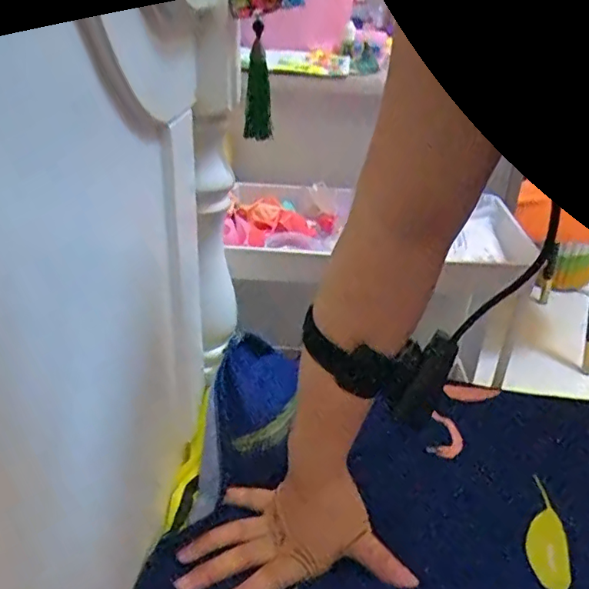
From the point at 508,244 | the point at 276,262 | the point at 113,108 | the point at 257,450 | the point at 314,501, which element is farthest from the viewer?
the point at 508,244

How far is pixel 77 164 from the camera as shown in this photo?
26.0 cm

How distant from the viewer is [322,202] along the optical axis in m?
0.67

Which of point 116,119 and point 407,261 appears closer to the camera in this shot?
point 116,119

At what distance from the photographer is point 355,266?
14.21 inches

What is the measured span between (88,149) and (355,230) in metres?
0.17

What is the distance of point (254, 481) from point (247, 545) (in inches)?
2.15

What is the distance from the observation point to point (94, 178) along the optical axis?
0.926 ft

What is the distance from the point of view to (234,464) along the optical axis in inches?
18.59

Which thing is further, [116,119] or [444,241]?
[444,241]

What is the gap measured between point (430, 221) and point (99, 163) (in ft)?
0.67

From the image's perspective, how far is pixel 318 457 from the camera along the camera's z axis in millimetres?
422

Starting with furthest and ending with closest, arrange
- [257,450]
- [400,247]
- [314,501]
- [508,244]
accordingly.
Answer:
[508,244] > [257,450] > [314,501] > [400,247]

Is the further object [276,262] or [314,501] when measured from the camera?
[276,262]

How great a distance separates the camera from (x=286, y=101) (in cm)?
62.2

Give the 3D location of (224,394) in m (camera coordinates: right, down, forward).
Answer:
(-0.062, 0.089, 0.491)

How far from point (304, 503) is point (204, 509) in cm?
8.8

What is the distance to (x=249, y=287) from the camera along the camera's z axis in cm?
54.3

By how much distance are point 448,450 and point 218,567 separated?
0.22 meters

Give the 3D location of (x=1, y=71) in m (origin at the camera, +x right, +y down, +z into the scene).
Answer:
(-0.088, -0.067, 0.166)

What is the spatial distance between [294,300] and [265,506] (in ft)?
0.64

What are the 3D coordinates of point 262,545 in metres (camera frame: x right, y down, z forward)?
(-0.025, 0.195, 0.431)

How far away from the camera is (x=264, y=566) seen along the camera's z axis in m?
0.41
